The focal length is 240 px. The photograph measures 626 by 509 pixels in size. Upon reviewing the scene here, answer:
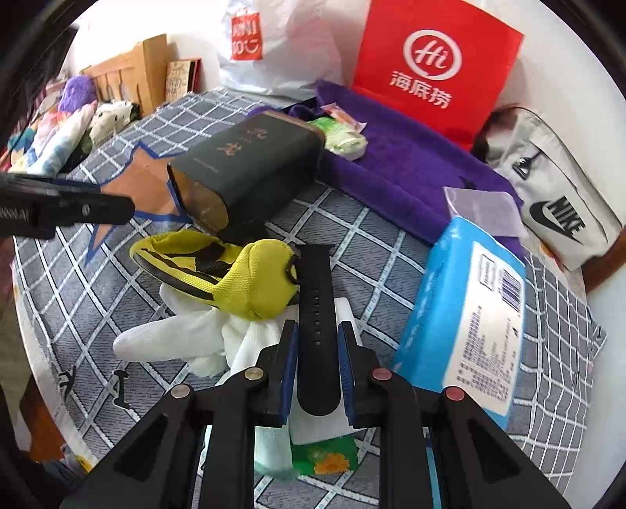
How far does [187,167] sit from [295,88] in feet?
0.93

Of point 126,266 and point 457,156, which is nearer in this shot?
point 126,266

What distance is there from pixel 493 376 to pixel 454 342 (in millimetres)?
40

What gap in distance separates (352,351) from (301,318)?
0.130 ft

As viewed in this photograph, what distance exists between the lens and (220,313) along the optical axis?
4.74 inches

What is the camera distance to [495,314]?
0.416 feet

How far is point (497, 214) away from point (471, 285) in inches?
6.76

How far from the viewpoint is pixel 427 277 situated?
182 mm

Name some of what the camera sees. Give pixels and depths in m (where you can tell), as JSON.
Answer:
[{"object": "purple towel", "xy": [407, 165], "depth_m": 0.284}, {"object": "black watch strap", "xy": [316, 298], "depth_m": 0.134}, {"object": "yellow mesh pouch", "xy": [231, 278]}, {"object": "red paper bag", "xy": [434, 67]}, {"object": "grey Nike bag", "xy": [556, 196]}, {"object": "blue tissue pack", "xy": [466, 333], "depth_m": 0.118}]

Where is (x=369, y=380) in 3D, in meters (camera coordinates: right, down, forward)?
(0.018, 0.039, 0.076)

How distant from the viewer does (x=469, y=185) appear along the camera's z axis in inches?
11.73

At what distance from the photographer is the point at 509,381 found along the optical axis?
105 millimetres

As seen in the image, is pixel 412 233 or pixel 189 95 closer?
pixel 412 233

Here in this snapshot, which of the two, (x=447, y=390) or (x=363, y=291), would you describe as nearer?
(x=447, y=390)

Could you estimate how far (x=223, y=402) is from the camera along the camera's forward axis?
0.06 meters

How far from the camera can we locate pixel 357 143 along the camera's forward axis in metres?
0.25

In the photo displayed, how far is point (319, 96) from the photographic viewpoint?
0.949 feet

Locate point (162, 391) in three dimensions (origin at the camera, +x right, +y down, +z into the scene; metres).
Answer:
(-0.107, 0.086, 0.123)
